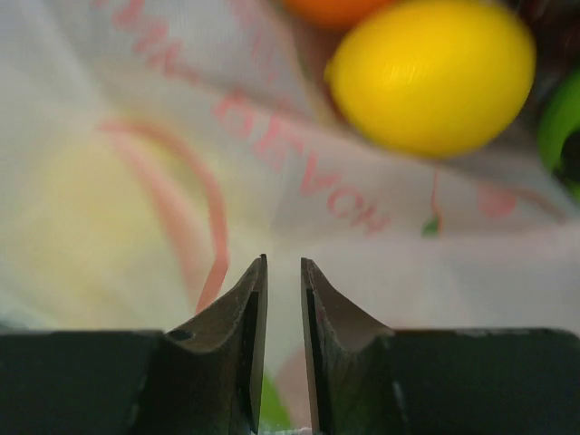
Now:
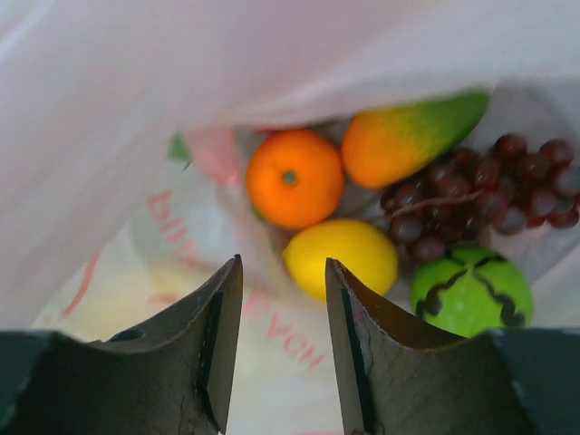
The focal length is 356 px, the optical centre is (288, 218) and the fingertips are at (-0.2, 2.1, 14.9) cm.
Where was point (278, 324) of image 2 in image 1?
[317, 172]
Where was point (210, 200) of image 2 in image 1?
out of view
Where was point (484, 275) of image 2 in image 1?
out of view
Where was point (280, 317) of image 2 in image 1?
[319, 162]
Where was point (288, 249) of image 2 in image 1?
[335, 65]
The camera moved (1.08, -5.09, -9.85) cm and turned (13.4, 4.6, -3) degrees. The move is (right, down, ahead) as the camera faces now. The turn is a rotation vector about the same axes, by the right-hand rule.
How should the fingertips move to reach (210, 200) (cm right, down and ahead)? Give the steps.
In image 1: out of view, so can't triangulate
Estimated depth ≈ 22.9 cm
Right of the camera = (x − centre x) × depth ÷ focal length = (210 − 288) × 22.9 ÷ 356 = -5.0 cm
Down from the camera = (y − centre y) × depth ÷ focal length = (200 − 218) × 22.9 ÷ 356 = -1.2 cm
From the fingertips = (right, down, depth) − fingertips = (-5.0, -1.2, 22.9) − (-0.2, 2.1, 14.9) = (-4.8, -3.3, 8.0) cm
Would the fingertips close on that exact spot? no
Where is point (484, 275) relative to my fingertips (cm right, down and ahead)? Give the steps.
In image 1: out of view, so can't triangulate
Estimated depth ≈ 23.2 cm
Right of the camera = (x − centre x) × depth ÷ focal length = (484 − 288) × 23.2 ÷ 356 = 12.8 cm
Down from the camera = (y − centre y) × depth ÷ focal length = (275 − 218) × 23.2 ÷ 356 = 3.7 cm
From the fingertips = (right, down, depth) − fingertips = (12.8, 3.7, 23.2) − (-0.2, 2.1, 14.9) = (13.0, 1.6, 8.3) cm
Would the fingertips close on that exact spot? no
